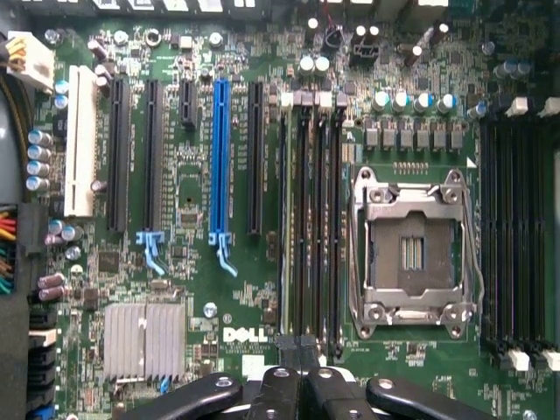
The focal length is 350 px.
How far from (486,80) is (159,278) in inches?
9.46

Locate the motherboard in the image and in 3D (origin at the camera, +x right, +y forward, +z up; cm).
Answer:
(193, 175), at (-5.3, 21.2, 2.4)

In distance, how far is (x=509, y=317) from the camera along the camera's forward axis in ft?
0.685

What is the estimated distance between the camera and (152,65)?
0.702ft

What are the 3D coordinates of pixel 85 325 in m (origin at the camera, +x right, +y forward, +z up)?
(-0.118, 0.207, -0.067)

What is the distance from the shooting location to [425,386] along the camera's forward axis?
0.211 m

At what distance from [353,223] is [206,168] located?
96 mm

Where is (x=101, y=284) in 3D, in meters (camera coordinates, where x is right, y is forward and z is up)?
(-0.108, 0.208, -0.043)

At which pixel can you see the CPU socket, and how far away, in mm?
(411, 254), 211 mm

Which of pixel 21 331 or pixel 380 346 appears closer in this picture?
pixel 21 331

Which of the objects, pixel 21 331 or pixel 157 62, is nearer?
pixel 21 331

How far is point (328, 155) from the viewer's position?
213 mm

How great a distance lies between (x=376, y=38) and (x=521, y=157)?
0.116 m

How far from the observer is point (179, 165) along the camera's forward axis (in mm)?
212

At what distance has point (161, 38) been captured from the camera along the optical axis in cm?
21.4

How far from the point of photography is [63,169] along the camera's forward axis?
0.210m

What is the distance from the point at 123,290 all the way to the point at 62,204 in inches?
2.50

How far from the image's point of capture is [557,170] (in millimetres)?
217

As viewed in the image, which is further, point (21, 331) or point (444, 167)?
point (444, 167)
